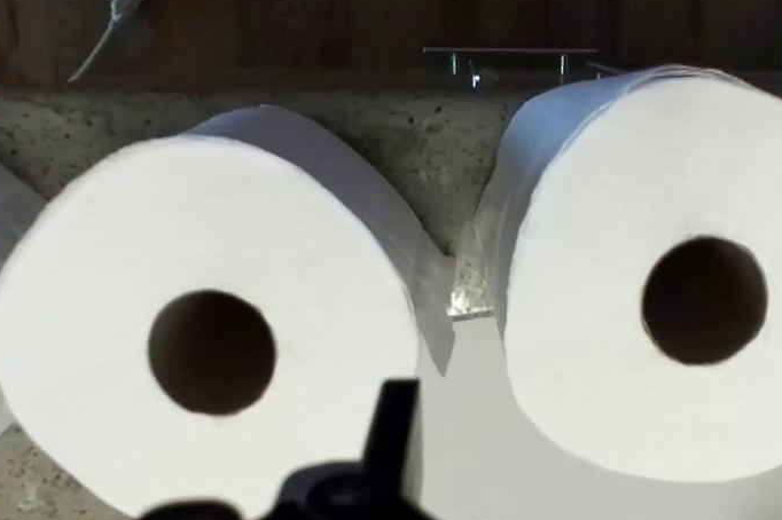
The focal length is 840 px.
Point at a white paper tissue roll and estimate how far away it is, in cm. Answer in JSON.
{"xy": [687, 225], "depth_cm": 26.0}
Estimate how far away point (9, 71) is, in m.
1.19
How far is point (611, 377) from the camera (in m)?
0.28
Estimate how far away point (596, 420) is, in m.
0.28
